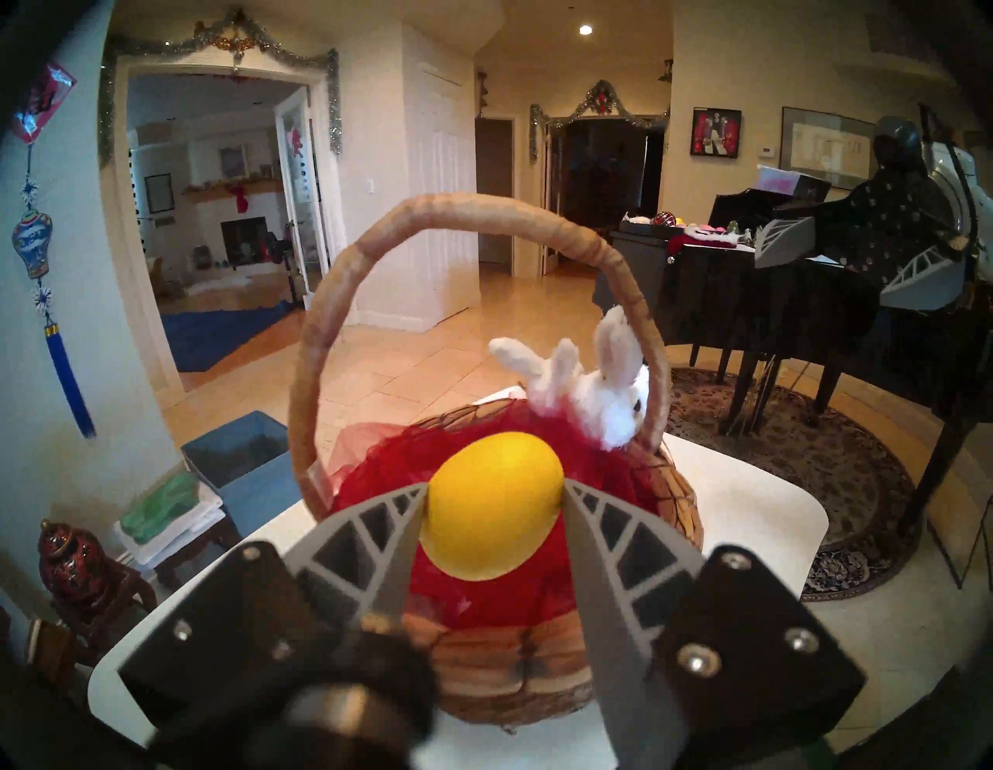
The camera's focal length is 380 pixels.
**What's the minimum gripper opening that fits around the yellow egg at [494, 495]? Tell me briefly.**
That'd be about 4.3 centimeters.

